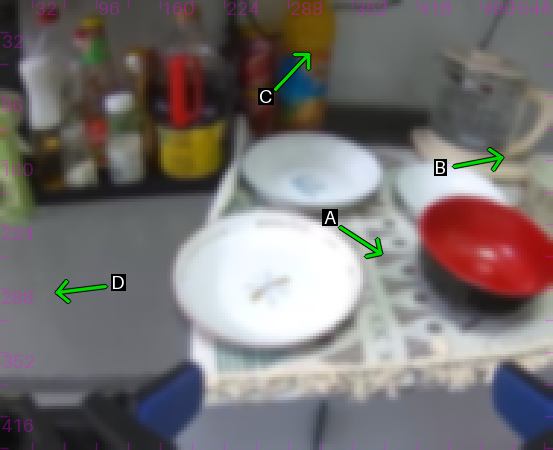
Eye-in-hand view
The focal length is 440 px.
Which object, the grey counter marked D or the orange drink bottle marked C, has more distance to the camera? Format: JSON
{"answer": "orange drink bottle"}
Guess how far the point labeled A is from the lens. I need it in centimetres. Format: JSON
{"answer_cm": 52.9}
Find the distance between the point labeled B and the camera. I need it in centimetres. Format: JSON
{"answer_cm": 67.2}
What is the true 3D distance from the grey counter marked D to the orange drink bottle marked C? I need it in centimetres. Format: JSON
{"answer_cm": 48.4}
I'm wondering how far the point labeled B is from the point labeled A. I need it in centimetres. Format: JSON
{"answer_cm": 32.6}
